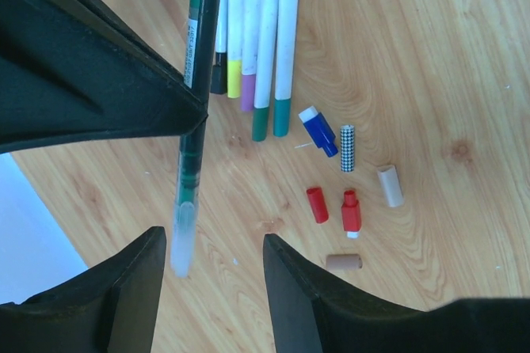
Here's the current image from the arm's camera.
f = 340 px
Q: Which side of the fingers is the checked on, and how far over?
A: About 9.8 cm right, I think.
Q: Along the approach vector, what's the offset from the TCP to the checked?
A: Close to 10.9 cm.
